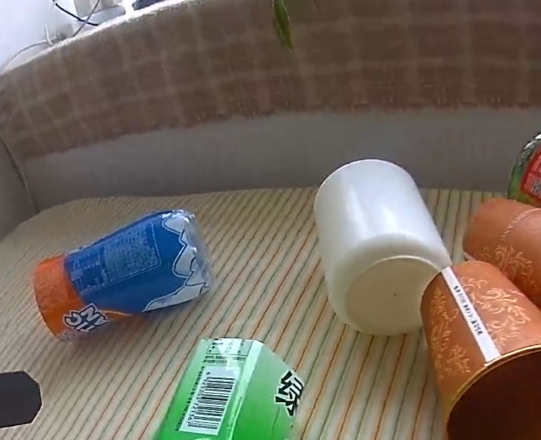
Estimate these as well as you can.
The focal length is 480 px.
* **Distance (the white cup seen at (384, 246), the ledge seen at (422, 53)) (m):** 0.230
* **Distance (the blue-and-orange cup seen at (122, 284), the surface at (129, 296)) (m):** 0.010
* **Distance (the surface at (214, 244), the surface at (34, 13)) (m):** 0.558
